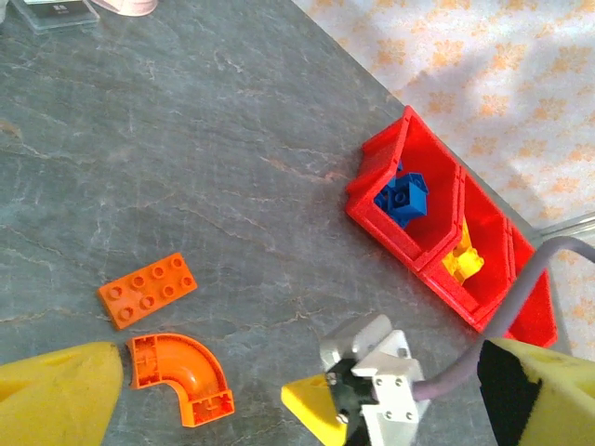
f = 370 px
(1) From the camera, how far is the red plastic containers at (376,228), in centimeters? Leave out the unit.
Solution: 41.6
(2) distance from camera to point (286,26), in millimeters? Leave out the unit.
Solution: 518
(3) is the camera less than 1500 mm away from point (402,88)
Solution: Yes.
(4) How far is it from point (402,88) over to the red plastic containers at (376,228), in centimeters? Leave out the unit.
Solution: 36.9
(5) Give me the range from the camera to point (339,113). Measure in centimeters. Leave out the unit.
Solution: 51.9
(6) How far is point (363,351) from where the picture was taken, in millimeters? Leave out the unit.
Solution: 170
